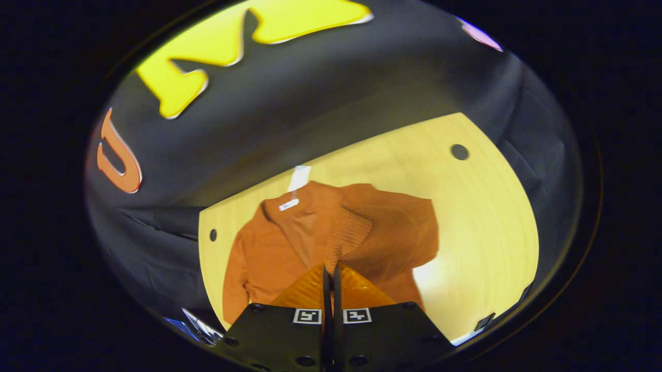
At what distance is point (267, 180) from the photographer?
51.1 cm

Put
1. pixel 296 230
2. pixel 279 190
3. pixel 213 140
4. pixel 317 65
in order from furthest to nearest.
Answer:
pixel 279 190, pixel 296 230, pixel 213 140, pixel 317 65

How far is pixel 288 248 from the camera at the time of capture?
35.8cm

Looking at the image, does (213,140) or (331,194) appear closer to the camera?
(213,140)

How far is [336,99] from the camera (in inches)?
10.07

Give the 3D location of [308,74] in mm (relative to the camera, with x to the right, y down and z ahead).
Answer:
(-35, -193, 187)

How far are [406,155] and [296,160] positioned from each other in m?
0.297

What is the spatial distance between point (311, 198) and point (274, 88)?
0.293 m

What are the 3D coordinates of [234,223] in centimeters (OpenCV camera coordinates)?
(-33.1, 12.8, 48.4)

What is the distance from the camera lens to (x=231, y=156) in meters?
0.310

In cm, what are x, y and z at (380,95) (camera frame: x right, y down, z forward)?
(9.5, -21.3, 26.9)

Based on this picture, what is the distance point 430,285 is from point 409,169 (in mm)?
304

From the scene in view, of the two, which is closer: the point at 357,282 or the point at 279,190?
the point at 357,282

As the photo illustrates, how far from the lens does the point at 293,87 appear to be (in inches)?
7.99

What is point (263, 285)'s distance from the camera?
1.086ft

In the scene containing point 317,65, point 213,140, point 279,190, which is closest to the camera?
point 317,65

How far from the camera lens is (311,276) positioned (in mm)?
116

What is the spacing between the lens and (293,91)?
8.31 inches

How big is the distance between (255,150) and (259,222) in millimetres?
223

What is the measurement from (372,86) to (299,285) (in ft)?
1.107

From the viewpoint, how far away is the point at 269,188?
1.610 feet

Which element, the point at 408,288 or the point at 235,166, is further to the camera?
the point at 235,166

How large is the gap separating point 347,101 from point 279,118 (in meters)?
0.130
